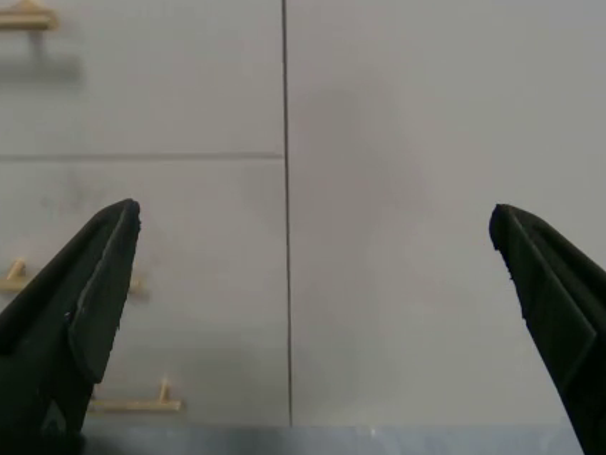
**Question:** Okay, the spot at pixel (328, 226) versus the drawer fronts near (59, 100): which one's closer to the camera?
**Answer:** drawer fronts near (59, 100)

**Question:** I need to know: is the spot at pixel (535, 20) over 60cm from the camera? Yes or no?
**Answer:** No

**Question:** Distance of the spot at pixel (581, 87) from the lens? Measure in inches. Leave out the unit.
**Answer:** 13.5

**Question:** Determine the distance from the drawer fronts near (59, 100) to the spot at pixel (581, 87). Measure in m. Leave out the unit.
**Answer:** 0.373

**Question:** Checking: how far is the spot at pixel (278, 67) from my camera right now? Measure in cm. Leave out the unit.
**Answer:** 31.5

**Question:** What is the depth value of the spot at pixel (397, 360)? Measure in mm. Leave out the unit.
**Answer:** 598

